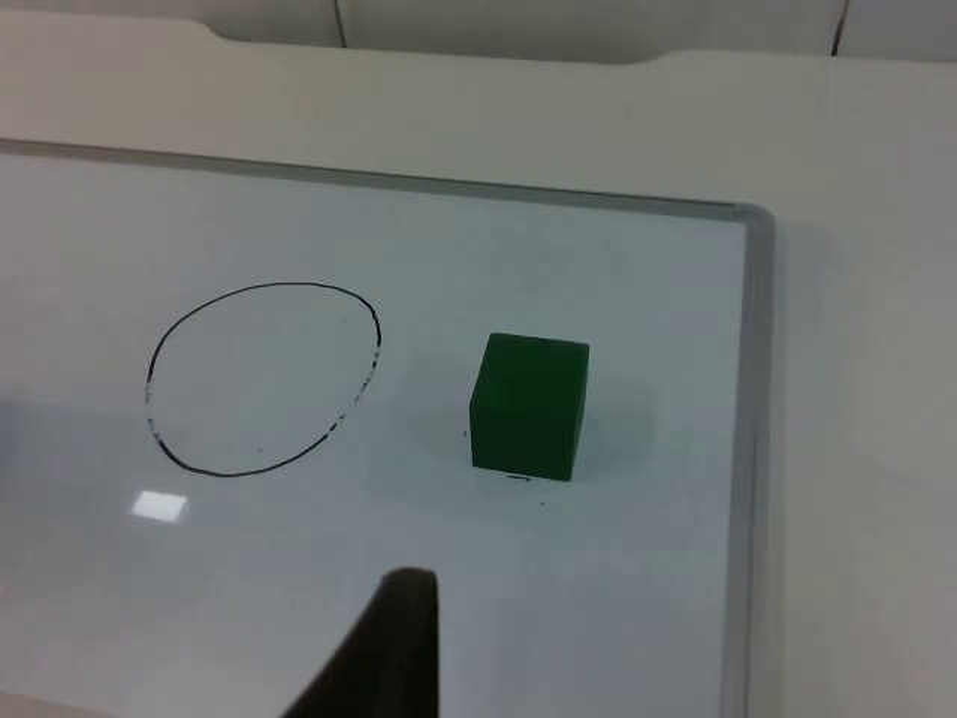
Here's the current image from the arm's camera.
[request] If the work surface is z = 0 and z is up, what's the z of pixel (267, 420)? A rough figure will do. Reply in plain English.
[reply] Its height is 0.00 meters.
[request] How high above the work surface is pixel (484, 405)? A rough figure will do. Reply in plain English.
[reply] It's 0.05 meters up.
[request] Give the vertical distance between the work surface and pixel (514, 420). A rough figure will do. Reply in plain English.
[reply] It's 0.05 meters up.
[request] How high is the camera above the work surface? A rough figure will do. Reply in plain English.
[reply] The camera is at 0.37 meters.
